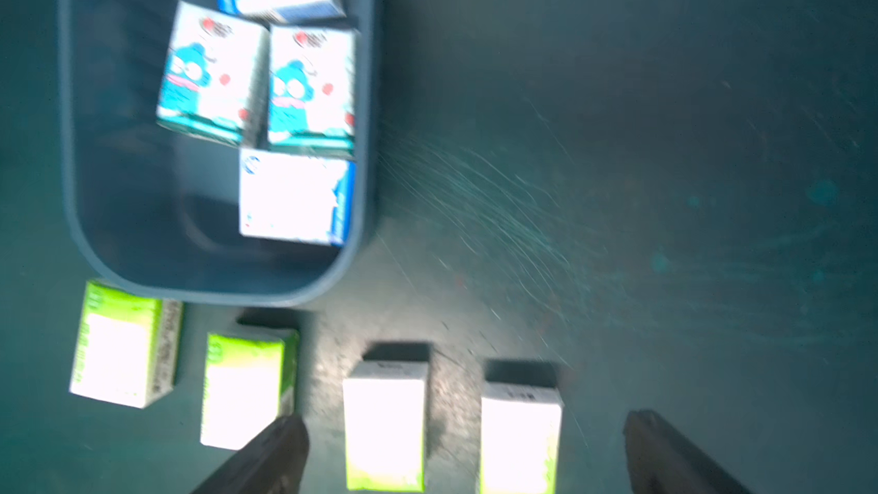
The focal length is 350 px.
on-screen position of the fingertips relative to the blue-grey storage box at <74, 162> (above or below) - Below.
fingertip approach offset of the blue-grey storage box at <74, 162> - 128 millimetres.
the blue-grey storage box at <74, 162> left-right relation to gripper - Left.
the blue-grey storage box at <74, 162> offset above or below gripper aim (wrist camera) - 43 millimetres up.
